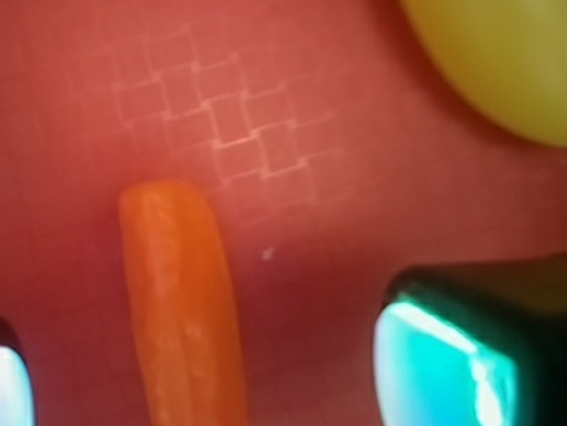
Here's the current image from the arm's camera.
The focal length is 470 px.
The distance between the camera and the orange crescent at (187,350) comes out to 8.4 cm.
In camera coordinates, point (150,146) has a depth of 10.0 cm.
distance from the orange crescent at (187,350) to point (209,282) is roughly 1.3 cm
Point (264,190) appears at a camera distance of 10.6 cm.
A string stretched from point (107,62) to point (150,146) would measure 2.1 cm.
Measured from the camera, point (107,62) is 9.6 cm away.
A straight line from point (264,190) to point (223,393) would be 4.3 cm long.
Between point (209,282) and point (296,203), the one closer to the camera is point (209,282).
